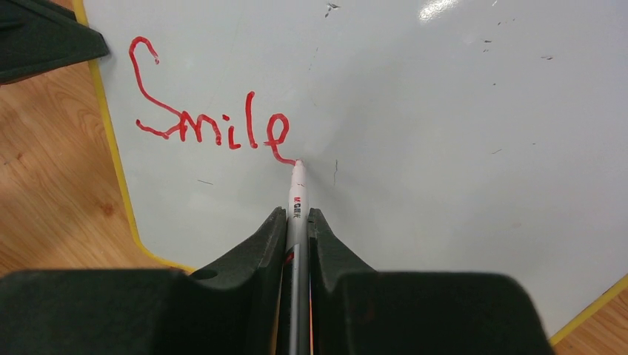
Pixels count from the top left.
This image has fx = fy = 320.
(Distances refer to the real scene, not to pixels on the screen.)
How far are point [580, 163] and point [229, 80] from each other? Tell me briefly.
Close to 188 mm.
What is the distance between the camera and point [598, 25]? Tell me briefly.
129 mm from the camera.
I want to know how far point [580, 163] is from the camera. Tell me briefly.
About 159 mm.
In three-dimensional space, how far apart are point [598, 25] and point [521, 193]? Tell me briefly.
Somewhere around 84 mm.
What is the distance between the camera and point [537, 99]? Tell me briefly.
Looks like 148 mm.
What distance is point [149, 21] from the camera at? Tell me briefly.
About 165 mm.
